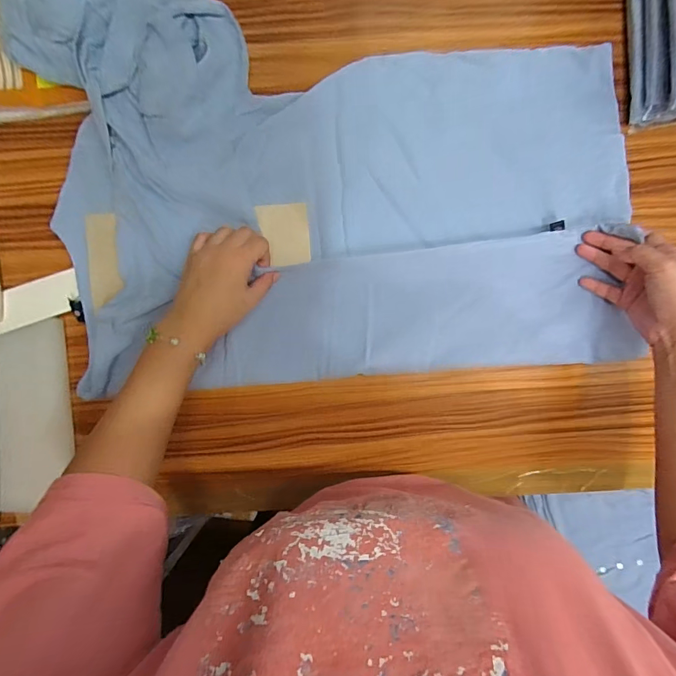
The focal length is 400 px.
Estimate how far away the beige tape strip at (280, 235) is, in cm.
45.6
